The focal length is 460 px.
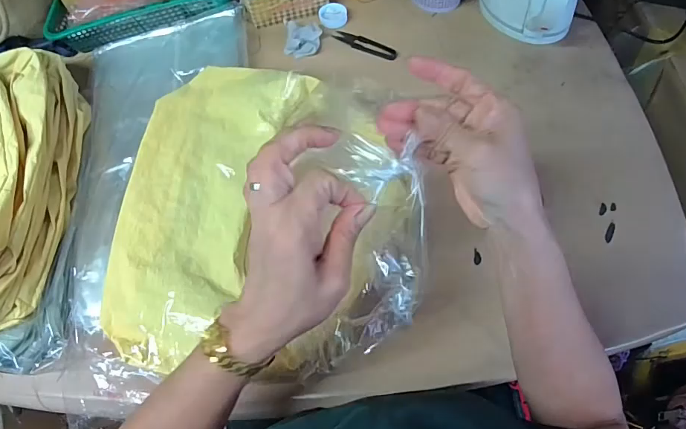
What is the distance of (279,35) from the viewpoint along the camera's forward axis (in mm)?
637

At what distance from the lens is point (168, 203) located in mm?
482

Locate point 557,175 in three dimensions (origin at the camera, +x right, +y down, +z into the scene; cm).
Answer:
(26.3, -4.7, 51.5)

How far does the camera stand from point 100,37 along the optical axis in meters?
0.619

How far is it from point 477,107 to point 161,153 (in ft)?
1.241

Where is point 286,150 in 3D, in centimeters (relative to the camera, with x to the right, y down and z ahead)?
(-3.5, -3.9, 28.1)

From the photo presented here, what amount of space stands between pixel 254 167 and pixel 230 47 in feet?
1.258

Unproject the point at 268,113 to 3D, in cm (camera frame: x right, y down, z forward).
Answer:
(-8.4, -11.6, 51.0)

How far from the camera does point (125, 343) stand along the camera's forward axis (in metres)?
0.419

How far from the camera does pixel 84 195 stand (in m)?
0.517

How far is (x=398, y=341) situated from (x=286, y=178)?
23.5 centimetres

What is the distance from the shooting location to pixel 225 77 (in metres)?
0.549

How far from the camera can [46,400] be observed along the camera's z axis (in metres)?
0.444

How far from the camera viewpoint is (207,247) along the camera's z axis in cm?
47.9

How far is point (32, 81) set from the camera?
0.470m

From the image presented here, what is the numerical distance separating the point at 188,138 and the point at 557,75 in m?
0.500
